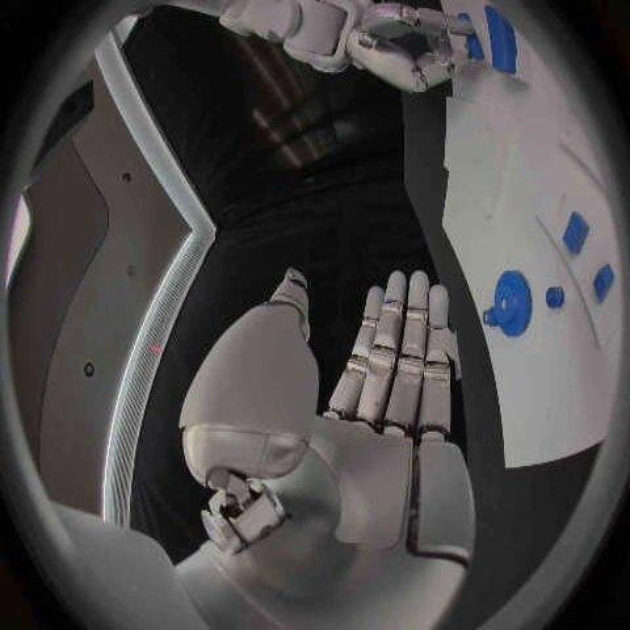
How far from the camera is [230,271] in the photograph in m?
1.298

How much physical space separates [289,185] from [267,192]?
0.231 metres

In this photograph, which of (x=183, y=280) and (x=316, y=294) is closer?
(x=316, y=294)

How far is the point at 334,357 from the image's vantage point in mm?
738

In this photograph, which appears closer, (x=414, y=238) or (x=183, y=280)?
(x=414, y=238)

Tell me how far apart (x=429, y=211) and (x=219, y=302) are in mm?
1299

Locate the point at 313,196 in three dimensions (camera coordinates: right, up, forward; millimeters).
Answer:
(-32, 741, 1272)

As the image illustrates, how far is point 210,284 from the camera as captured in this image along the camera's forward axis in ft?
4.430

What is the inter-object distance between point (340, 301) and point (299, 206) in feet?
2.626

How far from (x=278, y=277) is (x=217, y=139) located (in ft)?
3.848

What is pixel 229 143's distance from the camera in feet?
3.650

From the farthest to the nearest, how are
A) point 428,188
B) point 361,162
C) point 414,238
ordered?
1. point 361,162
2. point 414,238
3. point 428,188

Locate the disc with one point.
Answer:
(509,301)

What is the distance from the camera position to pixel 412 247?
792 millimetres

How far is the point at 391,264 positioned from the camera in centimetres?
79.9

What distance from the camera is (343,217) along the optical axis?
105.4 centimetres

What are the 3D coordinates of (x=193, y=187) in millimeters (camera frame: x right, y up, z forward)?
(-1296, 1082, 1429)

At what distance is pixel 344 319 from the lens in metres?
0.787
